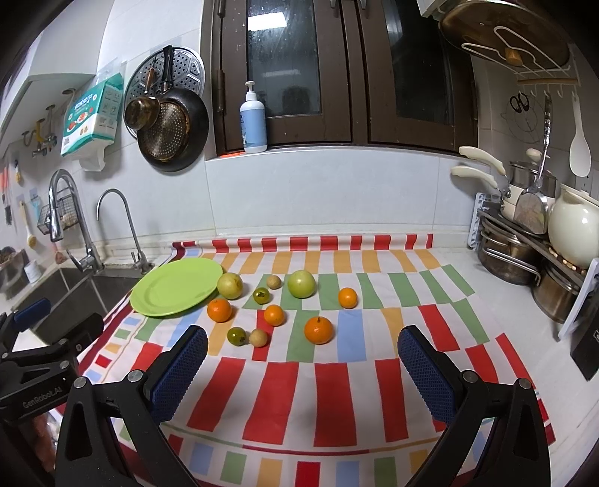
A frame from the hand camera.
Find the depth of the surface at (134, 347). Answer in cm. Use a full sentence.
Seen from the camera, the surface at (134, 347) lies at a depth of 29.2 cm.

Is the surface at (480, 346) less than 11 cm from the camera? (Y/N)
N

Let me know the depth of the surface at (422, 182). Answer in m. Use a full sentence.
In this image, the depth of the surface at (422, 182) is roughly 0.507 m.

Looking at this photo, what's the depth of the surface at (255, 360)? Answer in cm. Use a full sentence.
The surface at (255, 360) appears at a camera distance of 29.1 cm.

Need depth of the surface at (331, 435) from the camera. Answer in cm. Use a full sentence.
Looking through the camera, the surface at (331, 435) is about 19.0 cm away.

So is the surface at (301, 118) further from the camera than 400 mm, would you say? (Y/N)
Y

